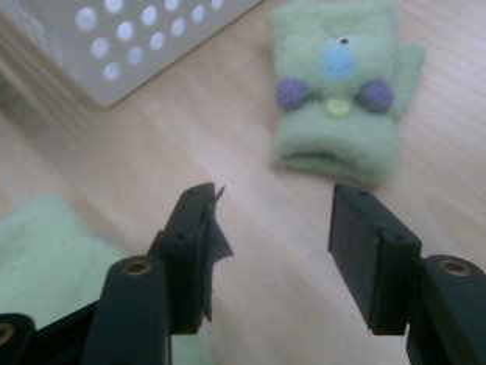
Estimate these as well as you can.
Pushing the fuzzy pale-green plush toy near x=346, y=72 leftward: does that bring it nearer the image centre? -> Yes.
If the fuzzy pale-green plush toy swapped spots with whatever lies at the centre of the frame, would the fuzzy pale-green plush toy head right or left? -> Left.
